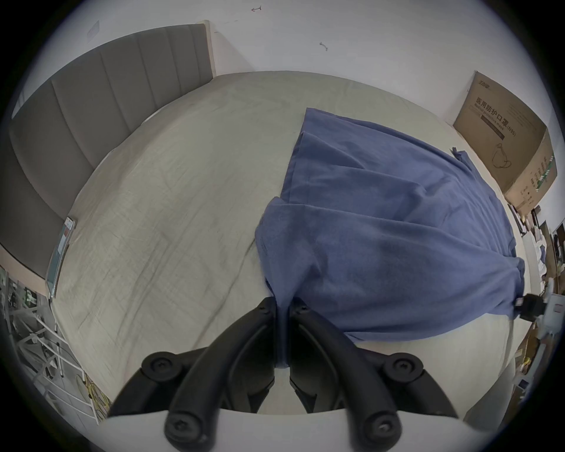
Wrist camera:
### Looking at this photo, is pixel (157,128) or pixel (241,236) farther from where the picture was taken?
For pixel (157,128) versus pixel (241,236), the deeper object is pixel (157,128).

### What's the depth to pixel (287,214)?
The range from the camera to pixel (287,214) is 0.15 metres.

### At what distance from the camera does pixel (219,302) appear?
Along the camera's viewing axis, pixel (219,302) is 0.12 metres out.

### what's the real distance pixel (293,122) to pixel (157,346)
The 3D distance between pixel (293,122) and pixel (157,346) comes to 0.35 metres.

